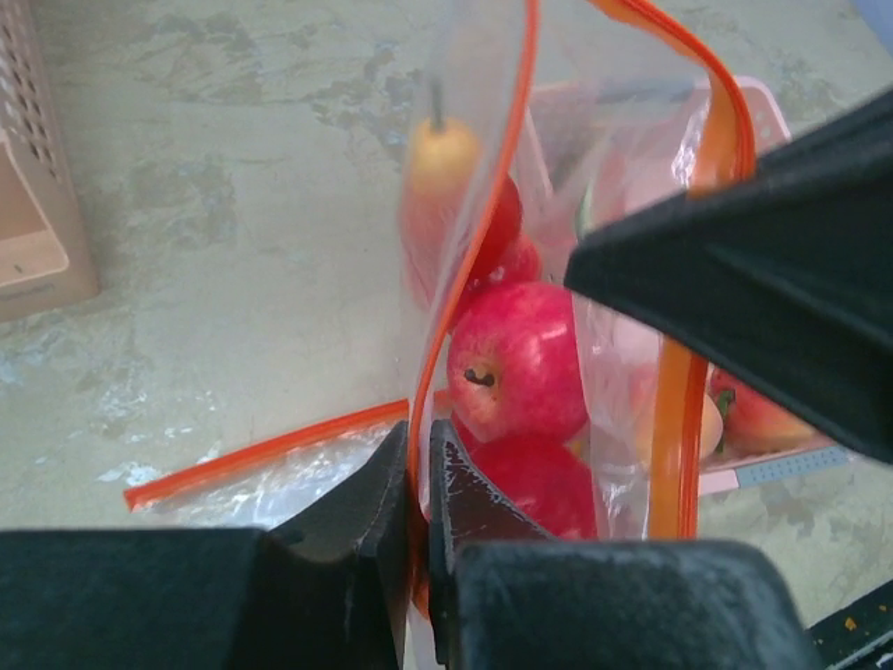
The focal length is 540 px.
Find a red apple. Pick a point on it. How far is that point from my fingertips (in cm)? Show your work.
Where the fingertips would meet: pixel (423, 431), depth ~ 14.8 cm
Red apple: pixel (512, 369), depth ~ 23.7 cm
Ahead = object depth - fingertip depth = 23.7 - 14.8 = 8.9 cm
Right of the fingertips ~ 3.4 cm
Down from the fingertips ~ -1.2 cm
Distance = sqrt(ahead**2 + right**2 + down**2) = sqrt(8.9**2 + 3.4**2 + (-1.2)**2) = 9.6 cm
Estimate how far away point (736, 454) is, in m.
0.379
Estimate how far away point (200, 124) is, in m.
0.431
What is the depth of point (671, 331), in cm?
13.1
